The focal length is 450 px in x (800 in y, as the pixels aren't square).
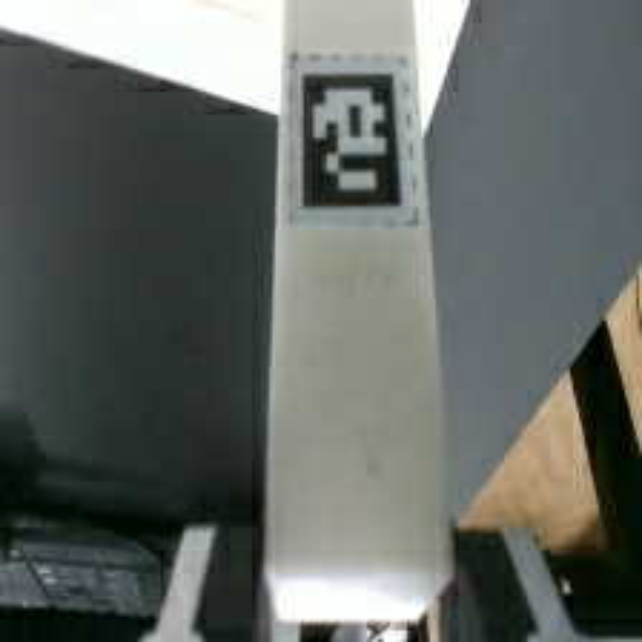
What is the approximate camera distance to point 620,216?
0.812 feet

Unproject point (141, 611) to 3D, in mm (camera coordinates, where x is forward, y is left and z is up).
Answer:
(499, 202, -183)

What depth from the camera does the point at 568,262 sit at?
0.868 feet

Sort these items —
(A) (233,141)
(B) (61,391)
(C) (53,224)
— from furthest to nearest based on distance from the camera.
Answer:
(B) (61,391), (C) (53,224), (A) (233,141)

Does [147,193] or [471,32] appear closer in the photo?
[471,32]

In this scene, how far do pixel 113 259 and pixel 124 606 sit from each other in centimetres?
31.8

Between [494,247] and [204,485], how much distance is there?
0.266 m

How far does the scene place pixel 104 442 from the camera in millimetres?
354

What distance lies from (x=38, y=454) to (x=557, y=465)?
7.126 feet

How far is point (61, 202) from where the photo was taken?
0.761ft

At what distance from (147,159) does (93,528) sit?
0.254 meters

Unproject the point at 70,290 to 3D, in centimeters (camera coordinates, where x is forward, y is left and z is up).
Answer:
(26.6, 14.9, 0.8)

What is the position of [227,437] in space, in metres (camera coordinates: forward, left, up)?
(0.355, 0.077, -0.053)

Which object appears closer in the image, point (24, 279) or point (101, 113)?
point (101, 113)

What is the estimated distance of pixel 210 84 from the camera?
0.163 metres

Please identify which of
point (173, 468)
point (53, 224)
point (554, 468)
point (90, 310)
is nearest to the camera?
point (53, 224)

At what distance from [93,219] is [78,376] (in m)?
0.099

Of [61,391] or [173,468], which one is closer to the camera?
[61,391]

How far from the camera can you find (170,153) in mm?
219

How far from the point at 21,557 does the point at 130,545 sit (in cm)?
9.9

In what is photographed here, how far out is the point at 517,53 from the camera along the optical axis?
0.197m

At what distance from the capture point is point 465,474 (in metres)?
0.399

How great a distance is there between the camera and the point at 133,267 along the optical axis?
0.844 feet
